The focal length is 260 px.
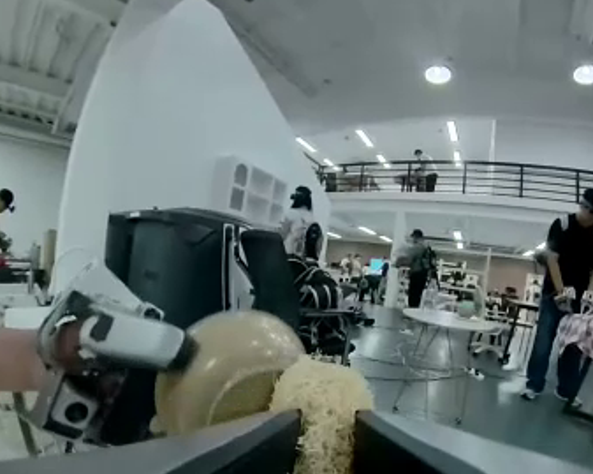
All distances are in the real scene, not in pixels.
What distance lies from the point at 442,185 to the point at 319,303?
623.0cm

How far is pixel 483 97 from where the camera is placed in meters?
5.26

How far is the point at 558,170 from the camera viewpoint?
165.90 inches

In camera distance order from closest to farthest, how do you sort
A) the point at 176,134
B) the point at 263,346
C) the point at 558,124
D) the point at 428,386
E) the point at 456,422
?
1. the point at 263,346
2. the point at 456,422
3. the point at 428,386
4. the point at 176,134
5. the point at 558,124

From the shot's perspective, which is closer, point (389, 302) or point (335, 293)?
point (335, 293)

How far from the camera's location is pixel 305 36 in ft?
18.32

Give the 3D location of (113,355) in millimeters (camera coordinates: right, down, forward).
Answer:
(-114, 67, 138)

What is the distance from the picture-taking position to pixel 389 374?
2029 millimetres

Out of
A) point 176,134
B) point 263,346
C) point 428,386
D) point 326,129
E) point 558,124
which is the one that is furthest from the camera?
point 326,129

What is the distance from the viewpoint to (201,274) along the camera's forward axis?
141.6 cm

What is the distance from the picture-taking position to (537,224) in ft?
14.70

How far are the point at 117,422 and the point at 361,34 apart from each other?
6.94m

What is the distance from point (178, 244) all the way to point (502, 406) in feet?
7.98

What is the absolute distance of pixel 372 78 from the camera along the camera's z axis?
6253 mm

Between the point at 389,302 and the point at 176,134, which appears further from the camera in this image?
the point at 389,302

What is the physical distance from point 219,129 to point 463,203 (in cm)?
509.0

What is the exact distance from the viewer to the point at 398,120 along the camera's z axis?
23.332ft

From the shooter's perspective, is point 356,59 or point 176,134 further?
point 356,59

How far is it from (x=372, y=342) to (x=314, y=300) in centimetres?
214.1

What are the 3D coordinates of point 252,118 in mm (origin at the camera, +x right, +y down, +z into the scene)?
(-590, -1556, 3471)

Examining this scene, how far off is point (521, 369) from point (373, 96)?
275.45 inches

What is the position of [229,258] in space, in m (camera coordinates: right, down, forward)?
(-0.392, 0.118, 1.553)

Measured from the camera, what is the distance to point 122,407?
158mm
